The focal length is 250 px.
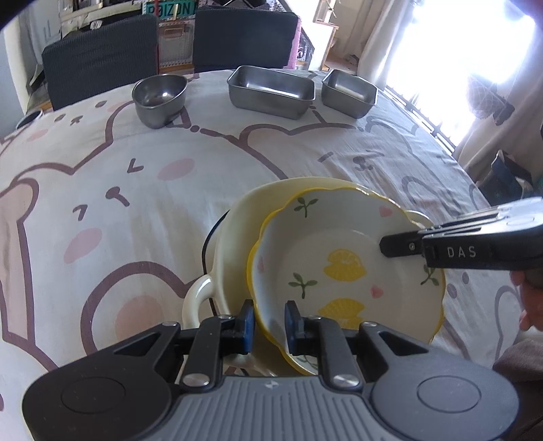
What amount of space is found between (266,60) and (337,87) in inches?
21.81

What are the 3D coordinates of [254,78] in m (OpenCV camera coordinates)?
(-0.029, -0.301, 0.378)

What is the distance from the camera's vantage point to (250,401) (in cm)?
5.2

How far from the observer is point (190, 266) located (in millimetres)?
217

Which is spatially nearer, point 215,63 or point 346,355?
point 346,355

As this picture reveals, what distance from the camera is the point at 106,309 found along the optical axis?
0.593 feet

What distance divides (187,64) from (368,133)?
5.910 feet

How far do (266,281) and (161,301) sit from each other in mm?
98

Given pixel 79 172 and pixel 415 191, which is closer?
pixel 79 172

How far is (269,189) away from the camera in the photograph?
184 millimetres

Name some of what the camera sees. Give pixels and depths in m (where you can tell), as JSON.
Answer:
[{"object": "round steel bowl", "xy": [159, 98], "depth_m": 0.326}, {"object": "thin dark-rimmed plate", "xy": [206, 244]}, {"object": "white lemon-print bowl", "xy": [323, 244], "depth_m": 0.195}, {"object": "larger cream two-handled bowl", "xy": [233, 237], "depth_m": 0.164}]

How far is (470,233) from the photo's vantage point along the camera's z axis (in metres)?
0.10

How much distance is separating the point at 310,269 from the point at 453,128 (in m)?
2.66

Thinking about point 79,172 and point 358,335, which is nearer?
point 358,335

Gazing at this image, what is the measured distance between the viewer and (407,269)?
18.3 cm

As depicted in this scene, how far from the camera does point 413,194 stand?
1.095 feet

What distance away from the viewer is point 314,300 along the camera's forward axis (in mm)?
183

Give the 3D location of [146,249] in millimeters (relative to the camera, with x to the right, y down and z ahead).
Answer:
(-115, 1, 216)
